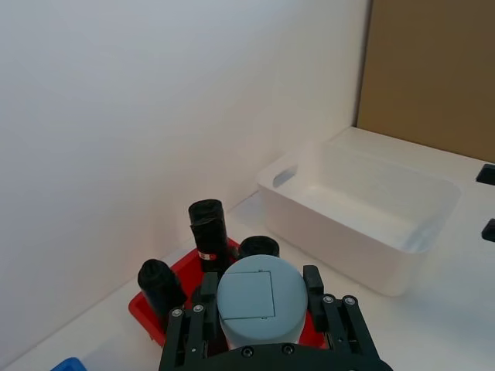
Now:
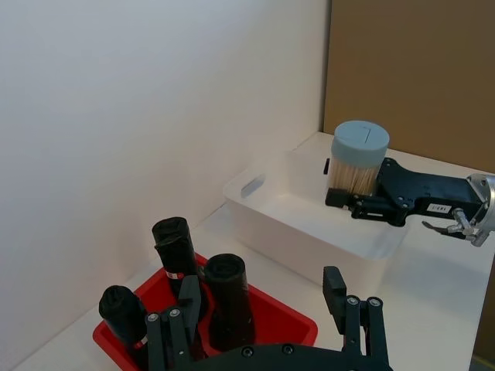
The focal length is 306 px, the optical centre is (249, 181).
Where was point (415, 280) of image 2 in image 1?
[452, 279]
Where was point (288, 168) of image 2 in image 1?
[322, 159]
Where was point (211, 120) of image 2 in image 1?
[247, 107]
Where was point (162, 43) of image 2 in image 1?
[204, 29]
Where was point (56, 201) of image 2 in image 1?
[100, 178]
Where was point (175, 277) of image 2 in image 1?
[207, 257]
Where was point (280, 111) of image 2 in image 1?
[315, 102]
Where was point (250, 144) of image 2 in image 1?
[284, 133]
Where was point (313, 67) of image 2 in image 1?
[351, 58]
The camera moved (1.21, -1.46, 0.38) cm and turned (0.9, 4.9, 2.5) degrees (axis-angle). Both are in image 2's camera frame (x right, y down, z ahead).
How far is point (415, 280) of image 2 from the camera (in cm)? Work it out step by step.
Same point in image 1: (452, 279)
Lens distortion: small
Corrected for the turn = (452, 279) rotated by (-0.9, -4.9, -2.5) degrees = (421, 271)
Parallax in y = 271 - 280 = -9 px, too small to triangulate
Estimated depth ≈ 50.3 cm
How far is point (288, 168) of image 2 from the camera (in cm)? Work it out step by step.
Same point in image 1: (322, 159)
Lens distortion: small
Corrected for the turn = (322, 159) rotated by (-0.9, -4.9, -2.5) degrees = (294, 162)
Parallax in x = 294 - 288 = 6 px, too small to triangulate
Estimated depth ≈ 67.1 cm
